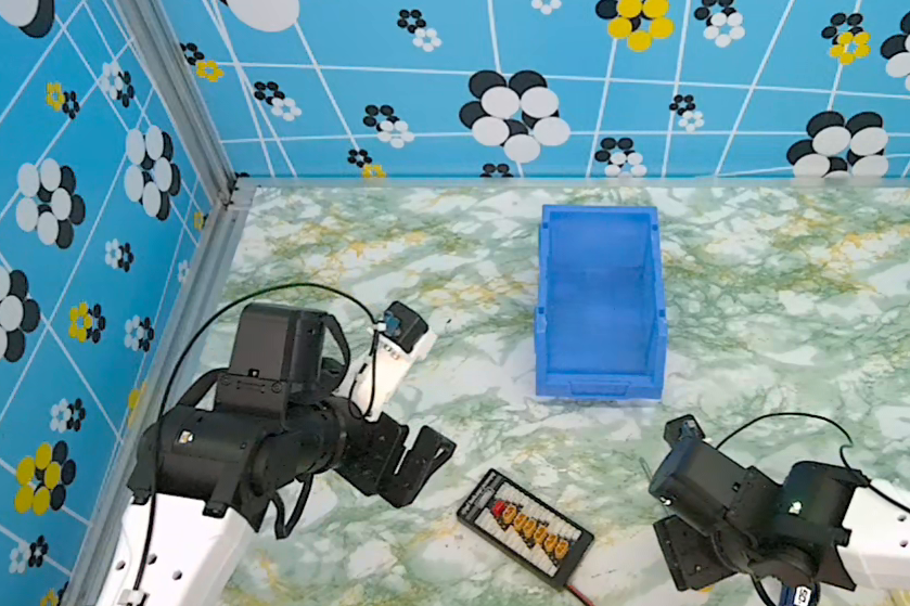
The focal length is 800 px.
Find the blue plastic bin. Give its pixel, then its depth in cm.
(601, 295), 109.5 cm
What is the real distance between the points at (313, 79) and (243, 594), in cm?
66.9
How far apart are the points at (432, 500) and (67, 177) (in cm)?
55.3
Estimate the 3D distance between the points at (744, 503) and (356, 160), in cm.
84.0
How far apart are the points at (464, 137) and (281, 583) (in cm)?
65.7
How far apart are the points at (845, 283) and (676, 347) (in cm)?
26.4
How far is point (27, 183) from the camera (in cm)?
83.3
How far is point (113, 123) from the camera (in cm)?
99.8
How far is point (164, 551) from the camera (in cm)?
45.5
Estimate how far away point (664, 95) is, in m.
1.151
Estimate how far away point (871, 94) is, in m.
1.132
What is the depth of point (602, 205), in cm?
121.4
